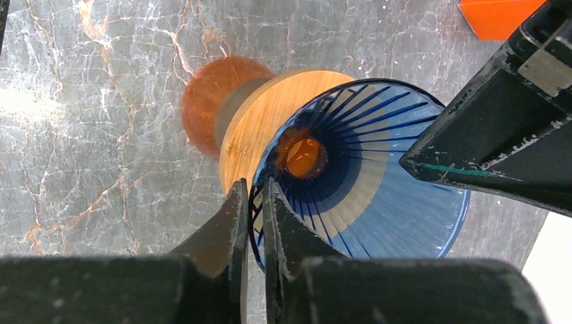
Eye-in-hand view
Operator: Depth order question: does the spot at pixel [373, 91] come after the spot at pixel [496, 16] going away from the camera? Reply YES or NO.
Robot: NO
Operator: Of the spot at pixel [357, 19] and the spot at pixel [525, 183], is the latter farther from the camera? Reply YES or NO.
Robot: NO
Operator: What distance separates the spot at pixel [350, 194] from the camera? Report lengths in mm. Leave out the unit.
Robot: 205
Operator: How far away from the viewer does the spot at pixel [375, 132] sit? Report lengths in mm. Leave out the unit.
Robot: 186
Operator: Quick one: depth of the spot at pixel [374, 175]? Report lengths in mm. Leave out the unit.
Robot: 198
